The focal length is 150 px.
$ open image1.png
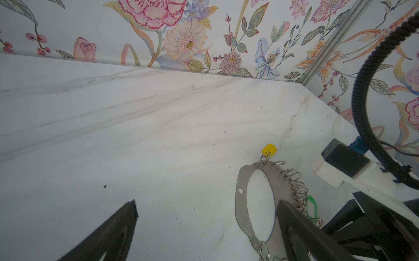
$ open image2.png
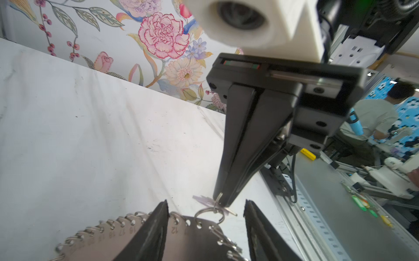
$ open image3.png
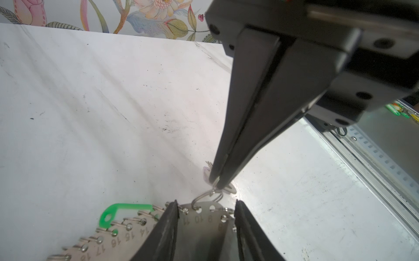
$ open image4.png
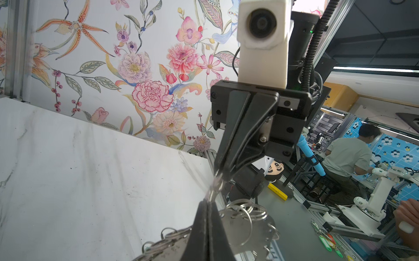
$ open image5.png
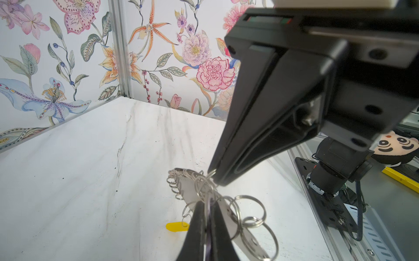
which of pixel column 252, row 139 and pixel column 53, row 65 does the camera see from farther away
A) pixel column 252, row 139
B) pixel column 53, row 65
B)

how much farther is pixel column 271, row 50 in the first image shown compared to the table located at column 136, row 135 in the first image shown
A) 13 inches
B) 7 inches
A)

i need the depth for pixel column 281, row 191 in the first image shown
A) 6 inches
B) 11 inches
B)

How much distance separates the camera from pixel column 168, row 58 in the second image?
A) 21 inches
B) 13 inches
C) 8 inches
A)

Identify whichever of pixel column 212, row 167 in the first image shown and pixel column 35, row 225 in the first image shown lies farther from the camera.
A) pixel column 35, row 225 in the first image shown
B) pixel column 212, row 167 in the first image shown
B)

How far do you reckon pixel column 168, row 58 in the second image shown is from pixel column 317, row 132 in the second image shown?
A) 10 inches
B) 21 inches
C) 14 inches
B)

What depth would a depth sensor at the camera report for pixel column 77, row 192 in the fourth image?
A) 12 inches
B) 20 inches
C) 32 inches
A)

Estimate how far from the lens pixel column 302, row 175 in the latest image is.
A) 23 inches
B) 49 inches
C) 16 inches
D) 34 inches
C)

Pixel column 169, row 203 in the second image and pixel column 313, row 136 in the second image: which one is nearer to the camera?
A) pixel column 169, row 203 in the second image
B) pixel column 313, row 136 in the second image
B)

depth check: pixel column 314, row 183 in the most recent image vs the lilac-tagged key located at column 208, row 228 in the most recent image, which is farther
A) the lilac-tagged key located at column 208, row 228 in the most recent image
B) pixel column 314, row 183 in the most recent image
B)

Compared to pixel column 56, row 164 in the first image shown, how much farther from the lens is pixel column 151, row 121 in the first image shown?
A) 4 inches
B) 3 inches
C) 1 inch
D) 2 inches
A)

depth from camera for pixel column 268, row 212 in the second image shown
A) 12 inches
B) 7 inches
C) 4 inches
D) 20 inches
A)

